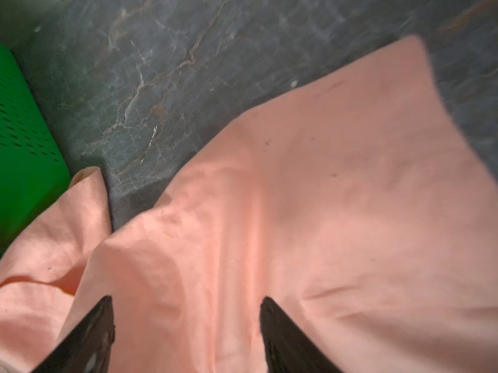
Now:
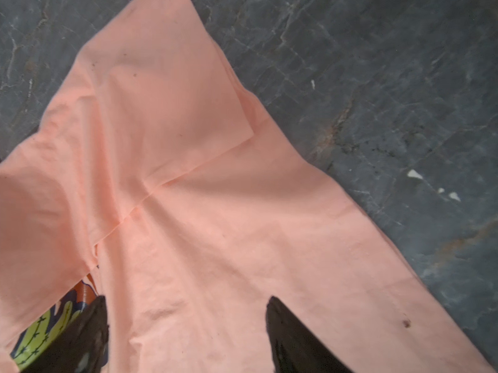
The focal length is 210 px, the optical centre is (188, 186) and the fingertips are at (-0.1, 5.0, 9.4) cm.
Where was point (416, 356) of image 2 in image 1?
out of view
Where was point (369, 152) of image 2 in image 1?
out of view
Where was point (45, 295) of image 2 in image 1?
out of view
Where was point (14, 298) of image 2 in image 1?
out of view
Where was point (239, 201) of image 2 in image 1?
out of view
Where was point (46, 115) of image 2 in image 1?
[179, 182]
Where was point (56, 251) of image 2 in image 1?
[176, 370]
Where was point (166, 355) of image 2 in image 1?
out of view
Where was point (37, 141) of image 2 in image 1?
[164, 214]
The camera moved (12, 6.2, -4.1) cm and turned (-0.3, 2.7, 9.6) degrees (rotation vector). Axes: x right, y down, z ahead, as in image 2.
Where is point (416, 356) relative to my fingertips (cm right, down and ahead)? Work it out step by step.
Match in image 1: out of view, so can't triangulate
Depth ≈ 14.2 cm
Right of the camera ≈ 15.5 cm
Down from the camera ≈ 10.8 cm
From the fingertips = (right, down, depth) − fingertips = (15.5, 10.8, 14.2) − (-0.1, 5.0, 9.4) = (15.6, 5.8, 4.8) cm
Between the fingers? no
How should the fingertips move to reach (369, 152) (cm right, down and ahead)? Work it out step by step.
Match in image 1: out of view, so can't triangulate
Depth ≈ 14.3 cm
Right of the camera ≈ 12.4 cm
Down from the camera ≈ -2.1 cm
From the fingertips = (right, down, depth) − fingertips = (12.4, -2.1, 14.3) − (-0.1, 5.0, 9.4) = (12.5, -7.1, 4.9) cm
Between the fingers? no
